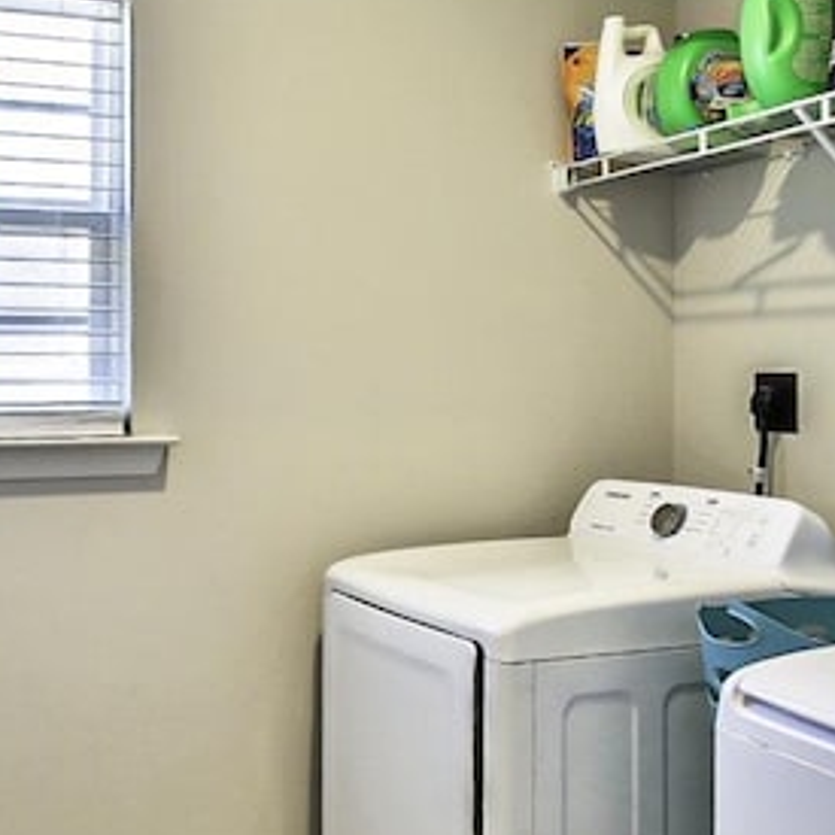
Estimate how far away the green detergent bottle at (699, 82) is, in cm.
253.1
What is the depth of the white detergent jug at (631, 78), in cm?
268.0
